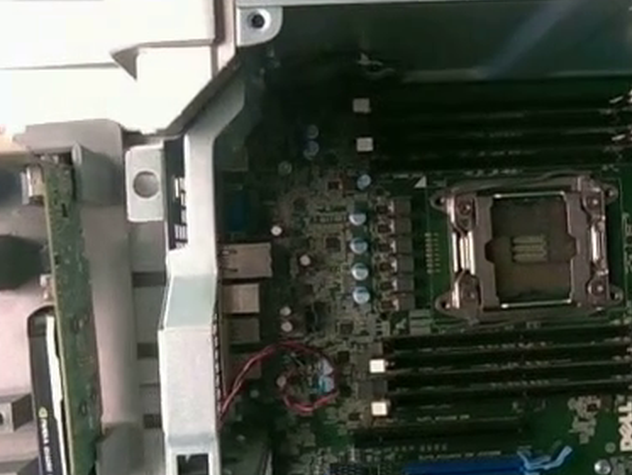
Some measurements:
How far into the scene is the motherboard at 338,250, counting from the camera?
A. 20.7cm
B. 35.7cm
B
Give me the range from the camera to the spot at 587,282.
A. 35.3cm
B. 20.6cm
A
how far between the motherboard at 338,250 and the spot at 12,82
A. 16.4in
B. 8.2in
B
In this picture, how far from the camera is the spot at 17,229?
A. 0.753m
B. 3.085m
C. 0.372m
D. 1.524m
C
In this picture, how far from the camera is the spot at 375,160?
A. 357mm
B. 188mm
A
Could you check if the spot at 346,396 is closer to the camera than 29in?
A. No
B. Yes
B
